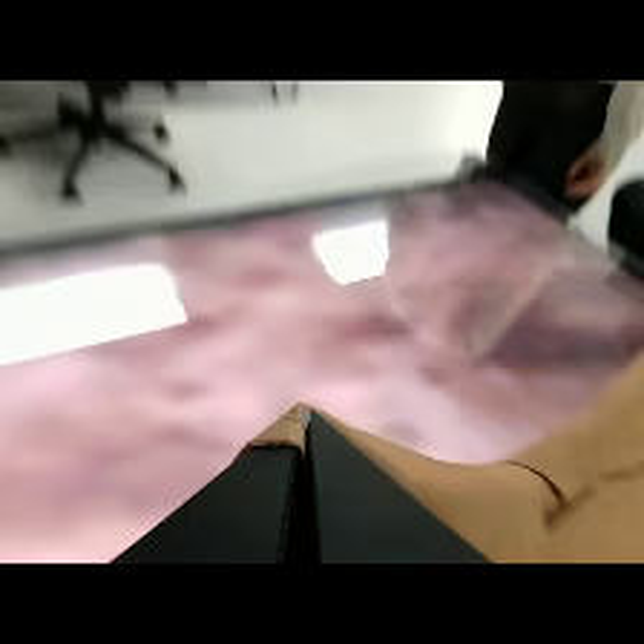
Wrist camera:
Camera-wise, the spot at (455, 326) or the spot at (58, 544), which is closer? the spot at (58, 544)
The spot at (455, 326) from the spot at (53, 380), distance? It's about 55.4 cm.
What's the depth of the spot at (196, 303) in this frame? Somewhere near 90.7 cm.
depth of the spot at (228, 260) Close to 99.3 cm.
From where this photo was taken, how far away is the spot at (639, 286)? It's roughly 119.9 cm from the lens.
